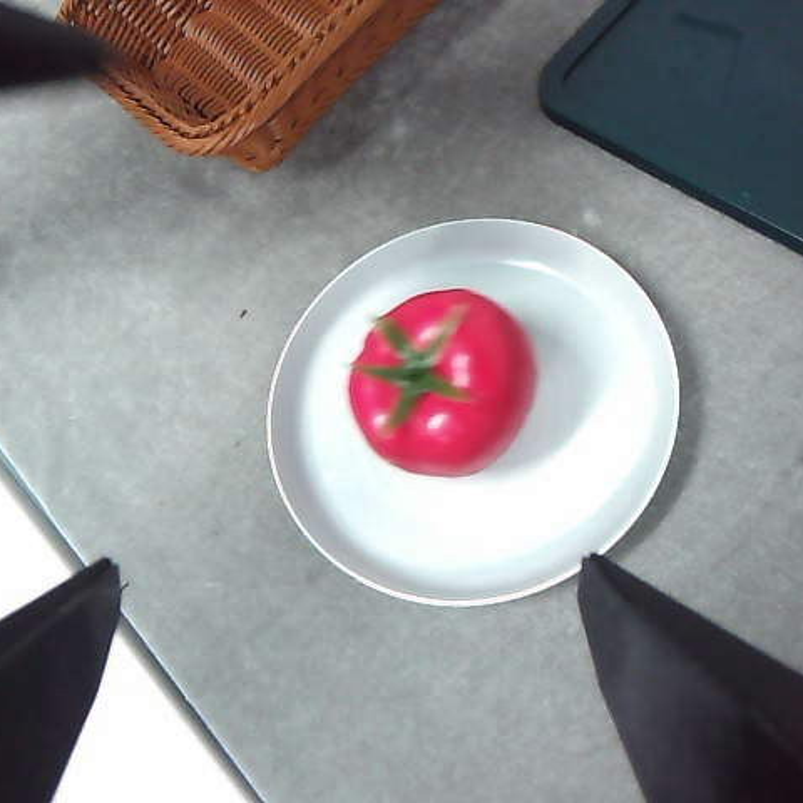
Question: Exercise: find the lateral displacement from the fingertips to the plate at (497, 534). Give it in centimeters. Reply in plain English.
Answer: Centering the tool tip on the plate calls for a sideways translation of 6.4 cm right.

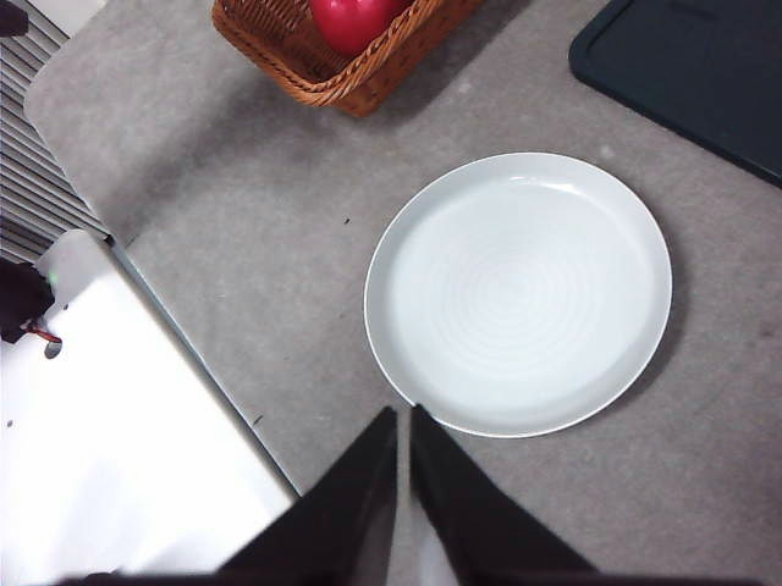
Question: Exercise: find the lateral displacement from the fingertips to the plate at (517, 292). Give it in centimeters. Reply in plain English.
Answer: Centering the tool tip on the plate calls for a sideways translation of 7.3 cm right.

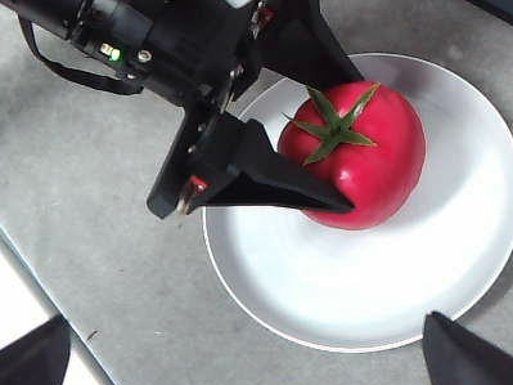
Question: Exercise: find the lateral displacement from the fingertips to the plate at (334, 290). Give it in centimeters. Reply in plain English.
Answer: Centering the tool tip on the plate calls for a sideways translation of 5.0 cm right.

